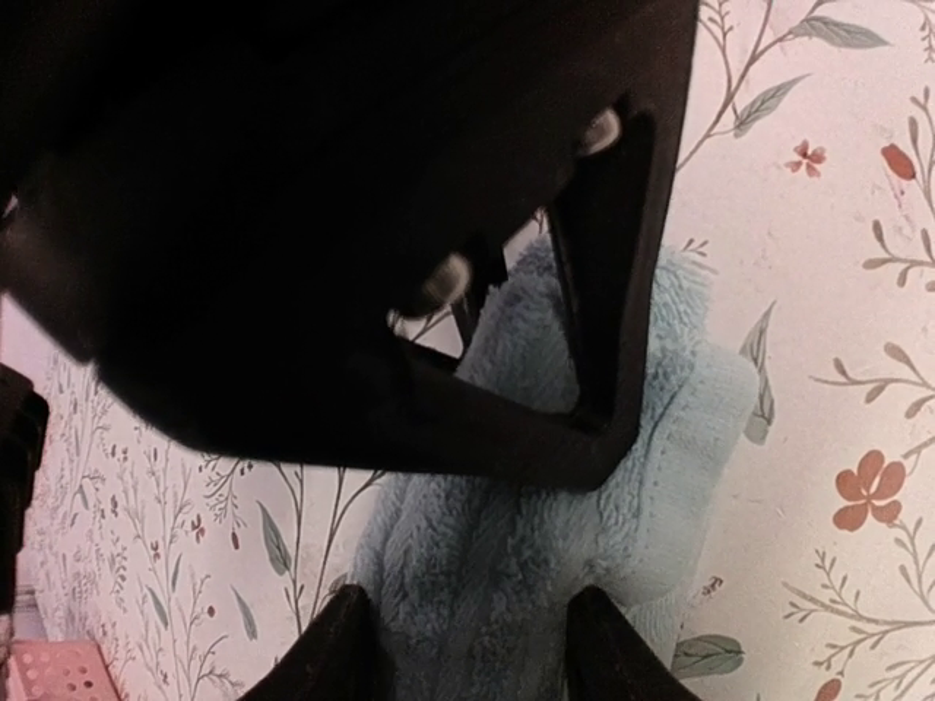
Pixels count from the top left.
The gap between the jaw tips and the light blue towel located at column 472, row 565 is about 0.8cm.
